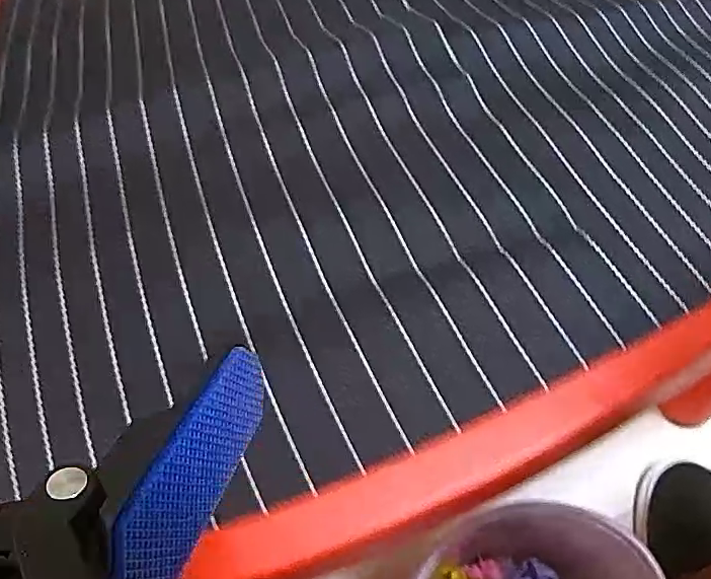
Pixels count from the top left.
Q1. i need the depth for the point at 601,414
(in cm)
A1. It's roughly 23.5 centimeters from the lens.

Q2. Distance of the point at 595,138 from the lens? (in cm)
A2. Estimated at 31.6 centimeters.

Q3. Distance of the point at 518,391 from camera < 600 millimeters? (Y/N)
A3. Y

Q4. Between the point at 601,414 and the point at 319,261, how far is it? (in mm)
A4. About 137 millimeters apart.

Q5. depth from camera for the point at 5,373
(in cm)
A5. Somewhere near 25.0 centimeters.

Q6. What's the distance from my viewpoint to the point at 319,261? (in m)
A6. Somewhere near 0.280 meters.

